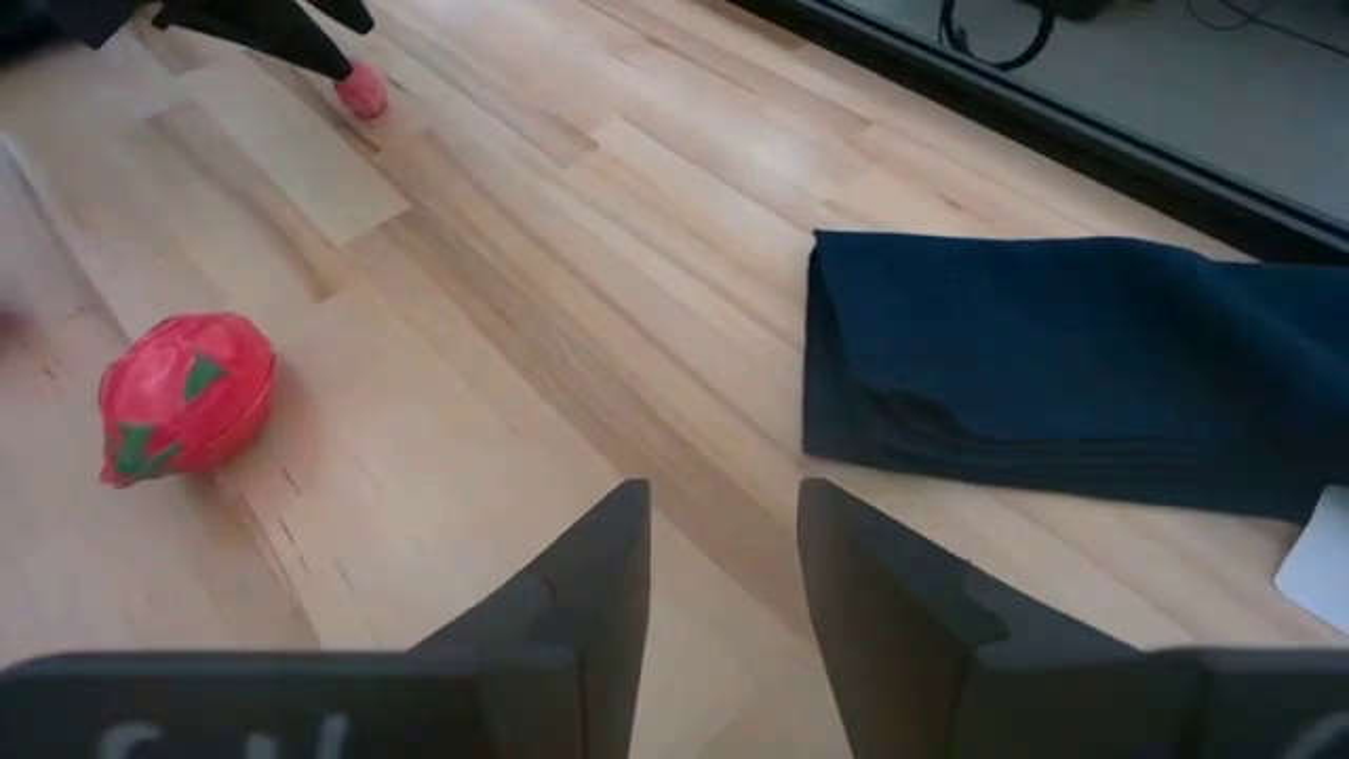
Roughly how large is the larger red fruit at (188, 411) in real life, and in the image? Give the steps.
Physical size ≈ 5.6 cm
Endpoints: (185, 316), (190, 472)
Size in pixels = √((190 - 185)² + (472 - 316)²) = 156 px
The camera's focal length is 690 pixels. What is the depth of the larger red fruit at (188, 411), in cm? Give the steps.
Distance = focal length · physical size / size in pixels = 690 · 5.6 / 156 = 24.8 cm
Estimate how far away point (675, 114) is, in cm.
37.7
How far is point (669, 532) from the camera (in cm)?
23.9
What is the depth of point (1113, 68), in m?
1.712
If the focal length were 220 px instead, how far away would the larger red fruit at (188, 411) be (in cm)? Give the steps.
Distance = focal length · physical size / size in pixels = 220 · 5.6 / 156 = 7.9 cm
